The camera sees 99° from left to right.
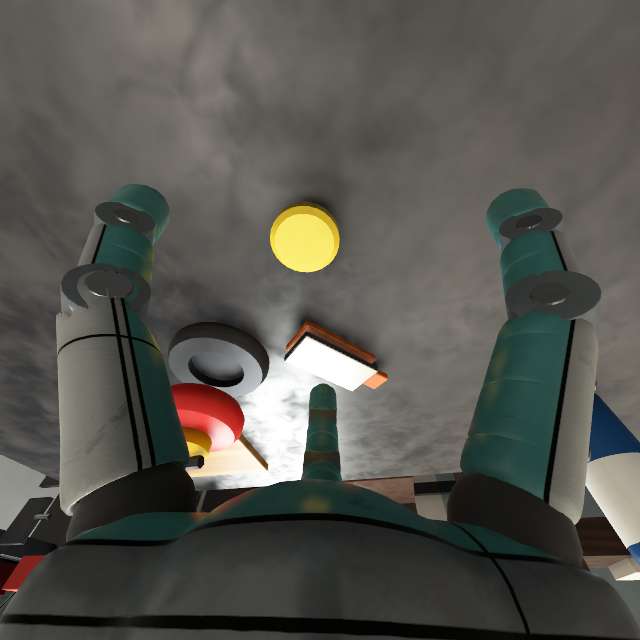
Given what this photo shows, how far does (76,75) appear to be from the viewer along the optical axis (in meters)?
0.157

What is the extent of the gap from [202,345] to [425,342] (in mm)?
230

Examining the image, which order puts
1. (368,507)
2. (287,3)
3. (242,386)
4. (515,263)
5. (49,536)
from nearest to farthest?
(368,507) → (515,263) → (287,3) → (242,386) → (49,536)

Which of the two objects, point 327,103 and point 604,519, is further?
point 604,519

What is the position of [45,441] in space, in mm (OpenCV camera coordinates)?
(-459, 203, 456)

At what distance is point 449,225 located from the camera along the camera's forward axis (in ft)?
0.682

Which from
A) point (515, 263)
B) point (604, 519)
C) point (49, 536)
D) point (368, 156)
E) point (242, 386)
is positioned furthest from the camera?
point (604, 519)

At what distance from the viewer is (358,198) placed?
197 millimetres

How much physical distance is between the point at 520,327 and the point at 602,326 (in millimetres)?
310

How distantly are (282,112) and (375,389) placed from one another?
0.292m

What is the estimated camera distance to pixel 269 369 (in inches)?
12.69

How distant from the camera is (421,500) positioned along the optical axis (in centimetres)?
263.8

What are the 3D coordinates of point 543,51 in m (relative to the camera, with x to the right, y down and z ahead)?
(0.120, -0.144, 0.147)

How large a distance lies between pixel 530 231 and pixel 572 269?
0.82 inches

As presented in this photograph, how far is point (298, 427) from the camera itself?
0.407 metres

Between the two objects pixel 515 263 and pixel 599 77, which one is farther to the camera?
pixel 599 77

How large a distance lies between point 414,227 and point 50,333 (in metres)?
0.381

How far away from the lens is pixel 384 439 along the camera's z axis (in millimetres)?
424

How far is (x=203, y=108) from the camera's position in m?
0.166

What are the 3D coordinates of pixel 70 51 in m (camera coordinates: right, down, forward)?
(-0.138, -0.149, 0.151)

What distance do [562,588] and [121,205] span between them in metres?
0.131

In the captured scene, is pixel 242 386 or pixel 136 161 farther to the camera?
pixel 242 386

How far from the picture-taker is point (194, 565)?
25 mm
